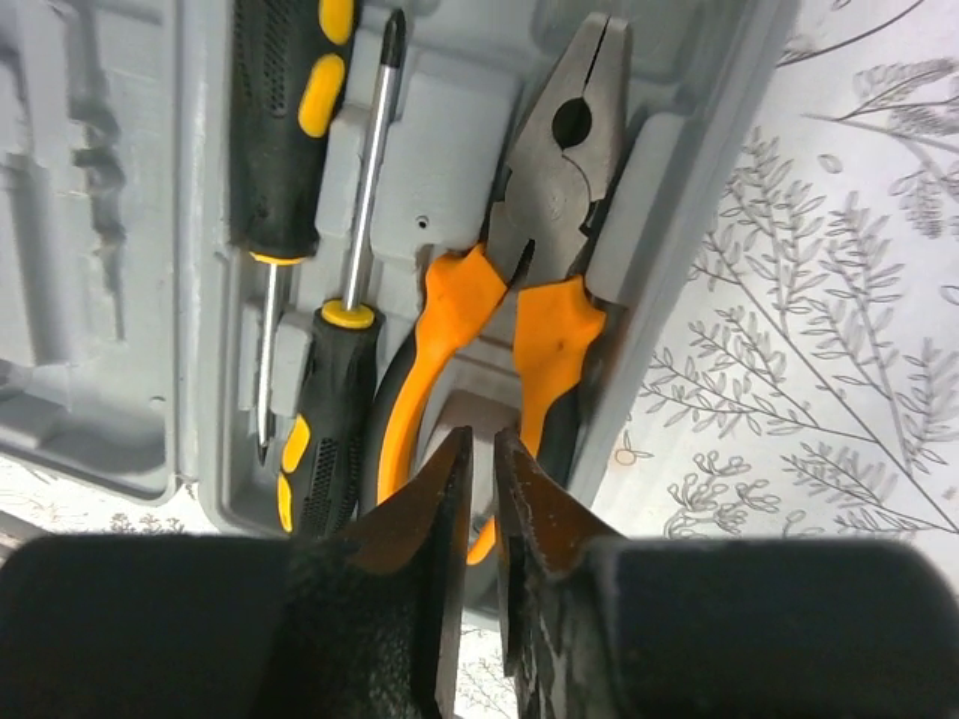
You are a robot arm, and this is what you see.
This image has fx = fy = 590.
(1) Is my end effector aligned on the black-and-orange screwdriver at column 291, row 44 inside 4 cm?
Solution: no
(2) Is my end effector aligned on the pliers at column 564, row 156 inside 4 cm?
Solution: no
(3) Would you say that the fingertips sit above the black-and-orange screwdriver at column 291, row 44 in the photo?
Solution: no
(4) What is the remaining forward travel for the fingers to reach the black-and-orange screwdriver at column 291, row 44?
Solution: 5.4 cm
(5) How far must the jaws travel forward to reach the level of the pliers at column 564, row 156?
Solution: 3.8 cm
